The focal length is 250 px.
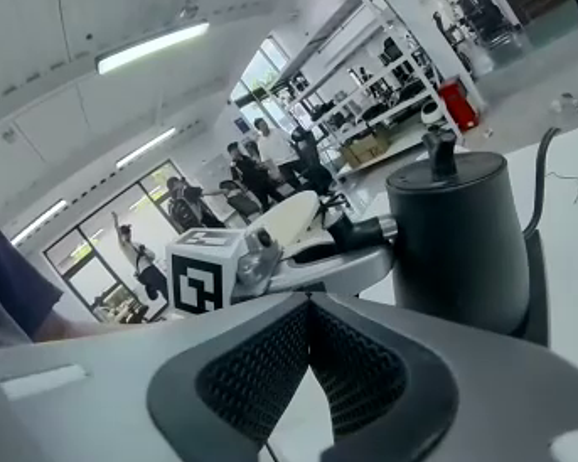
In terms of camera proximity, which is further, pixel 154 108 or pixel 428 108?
pixel 154 108

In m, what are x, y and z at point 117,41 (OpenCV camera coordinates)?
(-1.669, -1.637, 1.715)

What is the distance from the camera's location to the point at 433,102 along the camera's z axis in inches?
84.57

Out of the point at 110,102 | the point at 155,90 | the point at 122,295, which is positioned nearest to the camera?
the point at 110,102

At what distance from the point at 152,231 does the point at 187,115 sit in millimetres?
2123

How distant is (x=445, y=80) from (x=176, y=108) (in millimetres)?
3872

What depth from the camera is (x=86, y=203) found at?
3.85m

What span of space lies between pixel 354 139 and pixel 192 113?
9.696ft

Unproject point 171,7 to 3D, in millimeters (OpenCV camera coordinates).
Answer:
(-1214, -2053, 1748)

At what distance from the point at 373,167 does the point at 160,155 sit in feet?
11.74

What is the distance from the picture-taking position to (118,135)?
10.752 ft

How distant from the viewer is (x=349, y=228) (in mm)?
213

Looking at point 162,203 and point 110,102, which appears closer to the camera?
point 110,102

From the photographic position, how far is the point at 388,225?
20.7cm

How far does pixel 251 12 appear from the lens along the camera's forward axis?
2.51 m

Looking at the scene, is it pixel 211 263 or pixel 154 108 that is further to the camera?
pixel 154 108

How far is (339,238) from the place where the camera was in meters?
0.21

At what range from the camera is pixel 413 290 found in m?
0.21

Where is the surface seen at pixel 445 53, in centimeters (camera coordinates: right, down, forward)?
(163.5, -175.9, 191.9)

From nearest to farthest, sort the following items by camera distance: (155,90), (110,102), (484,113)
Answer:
(484,113) < (110,102) < (155,90)

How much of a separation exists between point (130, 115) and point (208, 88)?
1413 millimetres

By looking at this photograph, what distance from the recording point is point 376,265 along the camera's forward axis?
200 mm

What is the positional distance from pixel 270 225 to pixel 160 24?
2.36 meters
